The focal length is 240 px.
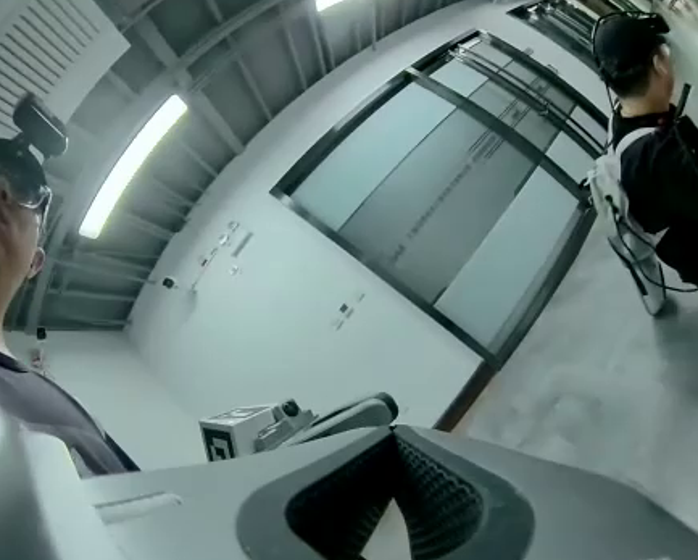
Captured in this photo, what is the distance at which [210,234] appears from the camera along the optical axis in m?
2.571

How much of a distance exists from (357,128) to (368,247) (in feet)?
4.383

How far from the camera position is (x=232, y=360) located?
2404 mm

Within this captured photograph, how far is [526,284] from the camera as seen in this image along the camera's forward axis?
1.978 m

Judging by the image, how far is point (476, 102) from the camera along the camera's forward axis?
226.7cm

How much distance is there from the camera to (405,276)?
2273 millimetres

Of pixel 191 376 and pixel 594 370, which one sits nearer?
pixel 594 370

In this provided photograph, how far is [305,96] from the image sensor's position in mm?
2589

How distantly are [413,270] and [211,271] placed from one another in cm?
208.5

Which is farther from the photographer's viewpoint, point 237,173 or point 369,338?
point 237,173

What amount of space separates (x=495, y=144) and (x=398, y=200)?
4.167 feet

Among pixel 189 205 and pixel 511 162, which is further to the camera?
pixel 189 205

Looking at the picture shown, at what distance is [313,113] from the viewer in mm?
2531

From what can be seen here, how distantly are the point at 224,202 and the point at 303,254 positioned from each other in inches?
43.99

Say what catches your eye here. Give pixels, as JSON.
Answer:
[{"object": "glass partition", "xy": [447, 207]}]

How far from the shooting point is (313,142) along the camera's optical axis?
248.4 cm

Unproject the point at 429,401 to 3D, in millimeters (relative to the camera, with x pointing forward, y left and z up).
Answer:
(1949, -705, -1094)

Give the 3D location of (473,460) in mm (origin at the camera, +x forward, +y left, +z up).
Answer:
(60, -39, -59)
